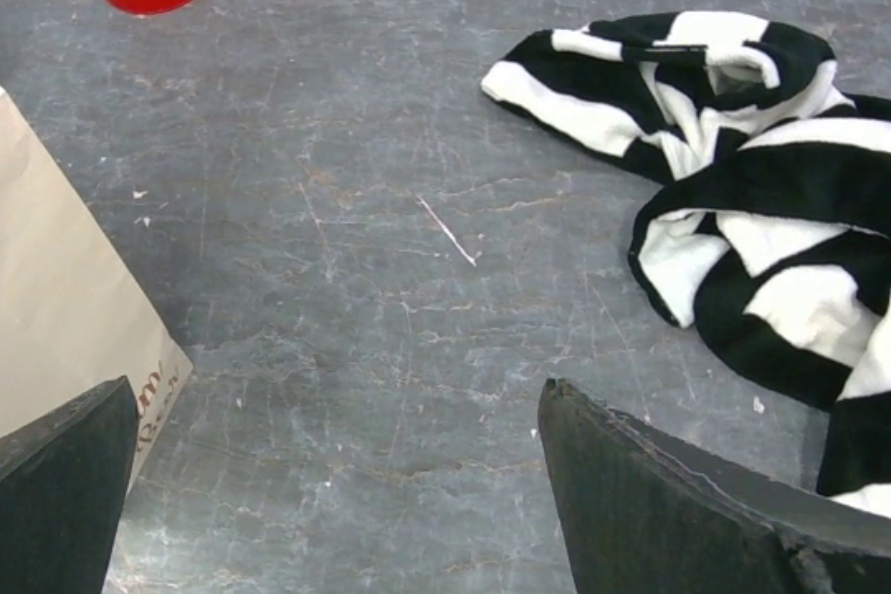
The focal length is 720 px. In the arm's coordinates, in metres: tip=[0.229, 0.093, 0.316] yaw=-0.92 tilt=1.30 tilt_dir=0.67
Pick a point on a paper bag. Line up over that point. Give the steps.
Paper bag: at (4, 318)
Going straight down, the gripper lands at: (374, 545)
Error right in the picture ≈ -0.137 m
Error up in the picture ≈ 0.064 m
Picture right, in the arm's axes = (cos(yaw), sin(yaw)) = (cos(-0.92), sin(-0.92)) = (0.606, -0.796)
Picture up, in the arm's axes = (-sin(yaw), cos(yaw)) = (0.796, 0.606)
Move = error right × picture right + error up × picture up = -0.137 × (0.606, -0.796) + 0.064 × (0.796, 0.606) = (-0.032, 0.148) m
New position = tip + move = (0.229, 0.093) + (-0.032, 0.148) = (0.197, 0.241) m
Length of the move = √((-0.032)² + 0.148²) = 0.151 m
Lined up before the move (within 0.02 m)? 0.151 ≥ 0.02, so no
